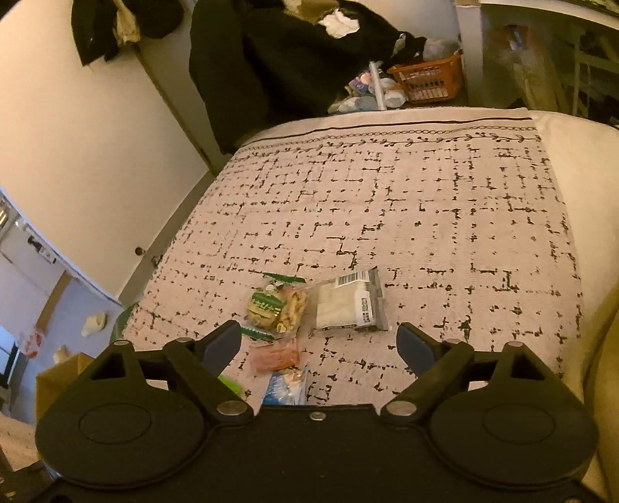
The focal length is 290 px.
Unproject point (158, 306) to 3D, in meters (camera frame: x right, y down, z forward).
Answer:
(-0.245, 0.078, 0.392)

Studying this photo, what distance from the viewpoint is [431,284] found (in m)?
0.252

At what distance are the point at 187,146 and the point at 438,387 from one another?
65.83 inches

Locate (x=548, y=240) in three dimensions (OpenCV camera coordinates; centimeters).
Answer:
(22.7, -1.5, 21.8)

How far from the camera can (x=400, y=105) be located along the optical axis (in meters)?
0.504

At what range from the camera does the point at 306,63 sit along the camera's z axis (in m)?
0.490

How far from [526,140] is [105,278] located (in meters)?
1.523

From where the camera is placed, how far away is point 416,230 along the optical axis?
30.0 cm

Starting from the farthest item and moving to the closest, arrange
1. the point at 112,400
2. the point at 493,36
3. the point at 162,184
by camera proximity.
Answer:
the point at 162,184 → the point at 493,36 → the point at 112,400

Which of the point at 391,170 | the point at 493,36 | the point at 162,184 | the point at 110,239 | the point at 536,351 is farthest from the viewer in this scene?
the point at 162,184

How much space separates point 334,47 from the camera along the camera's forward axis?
508mm

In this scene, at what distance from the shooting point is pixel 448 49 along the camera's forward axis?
43.3cm

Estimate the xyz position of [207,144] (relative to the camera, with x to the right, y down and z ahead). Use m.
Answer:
(-0.608, -0.608, 1.434)

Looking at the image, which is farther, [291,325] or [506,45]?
[506,45]

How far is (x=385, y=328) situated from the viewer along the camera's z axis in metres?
0.235

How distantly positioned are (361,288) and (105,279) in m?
1.321

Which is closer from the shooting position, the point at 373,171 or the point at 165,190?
the point at 373,171

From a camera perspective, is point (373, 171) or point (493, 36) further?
point (493, 36)

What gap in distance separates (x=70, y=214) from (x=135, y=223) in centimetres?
35.5

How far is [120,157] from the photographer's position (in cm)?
107.7

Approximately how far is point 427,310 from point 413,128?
31.0 centimetres

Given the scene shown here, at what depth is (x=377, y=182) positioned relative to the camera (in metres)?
0.371

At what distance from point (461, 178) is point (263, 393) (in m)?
0.333
